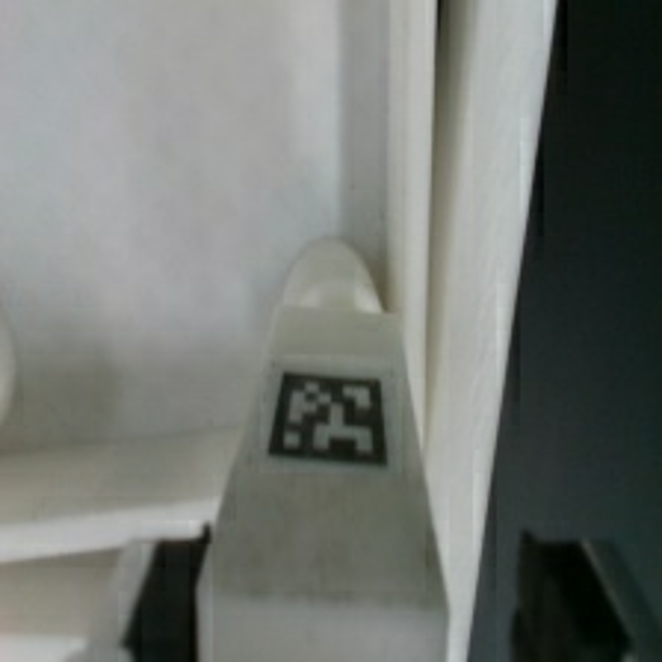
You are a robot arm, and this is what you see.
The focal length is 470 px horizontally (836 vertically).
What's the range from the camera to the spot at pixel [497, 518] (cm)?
About 18.3 centimetres.

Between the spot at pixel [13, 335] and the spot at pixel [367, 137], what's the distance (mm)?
About 116 millimetres.

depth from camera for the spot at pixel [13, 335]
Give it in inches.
About 5.7 inches.

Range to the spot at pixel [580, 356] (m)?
About 0.174 metres.

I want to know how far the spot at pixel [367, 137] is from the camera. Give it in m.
About 0.148 metres.

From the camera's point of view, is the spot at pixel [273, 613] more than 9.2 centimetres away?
Nope.

